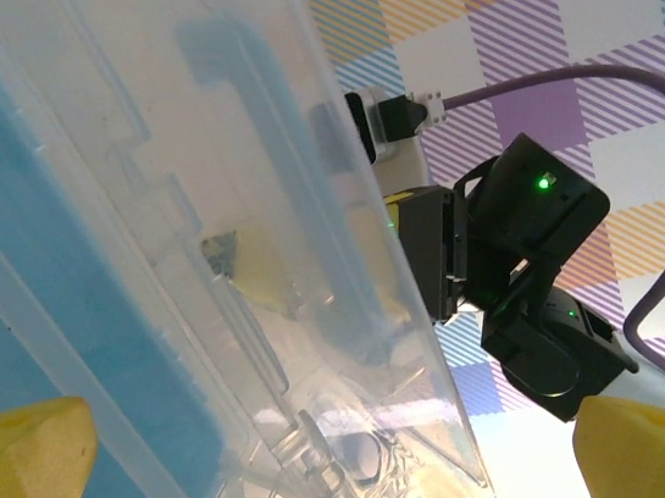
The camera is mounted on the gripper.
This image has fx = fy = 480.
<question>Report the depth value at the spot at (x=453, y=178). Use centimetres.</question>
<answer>58.9 cm.</answer>
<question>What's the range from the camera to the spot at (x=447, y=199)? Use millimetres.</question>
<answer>219 mm.</answer>
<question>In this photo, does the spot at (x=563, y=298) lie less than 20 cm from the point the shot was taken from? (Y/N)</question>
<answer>N.</answer>
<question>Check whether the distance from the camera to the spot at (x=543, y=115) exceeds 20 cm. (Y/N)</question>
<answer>Y.</answer>
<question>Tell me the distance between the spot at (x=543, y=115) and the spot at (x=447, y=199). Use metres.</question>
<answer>0.388 m.</answer>
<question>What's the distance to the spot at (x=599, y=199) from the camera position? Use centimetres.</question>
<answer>27.2 cm.</answer>
